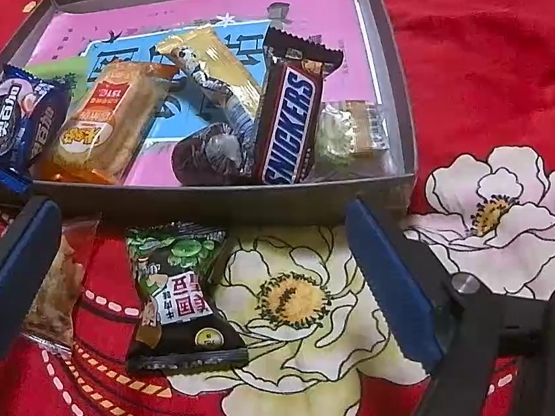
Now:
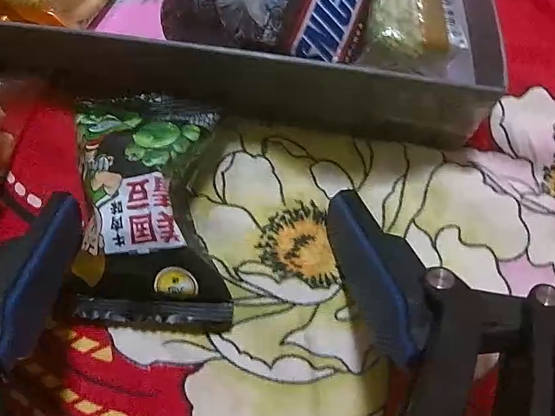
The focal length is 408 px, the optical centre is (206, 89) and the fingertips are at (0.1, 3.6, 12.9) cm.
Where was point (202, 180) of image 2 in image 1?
[217, 273]
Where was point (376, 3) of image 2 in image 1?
[318, 131]
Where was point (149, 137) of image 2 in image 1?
[182, 250]
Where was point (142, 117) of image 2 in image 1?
[174, 237]
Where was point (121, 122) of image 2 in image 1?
[160, 242]
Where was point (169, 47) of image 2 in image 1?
[181, 190]
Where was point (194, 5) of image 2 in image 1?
[193, 159]
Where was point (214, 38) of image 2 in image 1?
[210, 178]
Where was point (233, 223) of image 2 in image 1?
[239, 296]
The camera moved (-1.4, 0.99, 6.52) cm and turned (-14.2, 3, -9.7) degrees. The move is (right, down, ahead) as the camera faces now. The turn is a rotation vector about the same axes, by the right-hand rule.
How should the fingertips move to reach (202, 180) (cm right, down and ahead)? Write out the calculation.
In image 1: (217, 273)
Lens distortion: noticeable, but triangulation still works here
Corrected for the turn = (217, 273) rotated by (14.2, -3, 9.7) degrees = (175, 160)
Shift in x = 175 − 202 = -27 px
Pixels from centre = 175 − 206 = -31 px
Depth = (focal length × move right − pixels from centre × move ahead) ÷ shift = (408 × (-1.4) − (-31) × 6.52) ÷ (-27) = (-571.2 − (-202.12)) ÷ (-27) = -369.08 ÷ (-27) = 13.7 cm
Right of the camera = (x − centre x) × depth ÷ focal length = (202 − 206) × 13.7 ÷ 408 = -0.1 cm
Down from the camera = (y − centre y) × depth ÷ focal length = (180 − 89) × 13.7 ÷ 408 = 3.1 cm
Offset = (right, down, depth) − fingertips = (-0.1, 3.1, 13.7) − (0.1, 3.6, 12.9) = (-0.2, -0.5, 0.8) cm
Would closing now pinch that exact spot? maybe
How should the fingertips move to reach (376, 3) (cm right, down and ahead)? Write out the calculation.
In image 1: (318, 131)
Lens distortion: too large to triangulate
Estimated depth ≈ 13.0 cm
Right of the camera ≈ 5.9 cm
Down from the camera ≈ -3.0 cm
Offset = (right, down, depth) − fingertips = (5.9, -3.0, 13.0) − (0.1, 3.6, 12.9) = (5.8, -6.6, 0.1) cm
Would closing now pinch that exact spot? no
